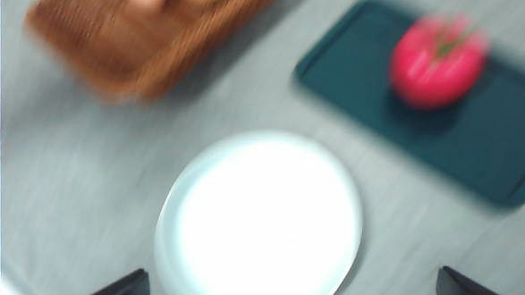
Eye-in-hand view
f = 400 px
### To tow the tray at pixel 511,122 toward the nearer side edge of the picture, do you pull it right?
(a) yes (b) no
(a)

### Which side of the image centre is crowded by the tomato at pixel 436,59, left or right?
(a) right (b) left
(a)

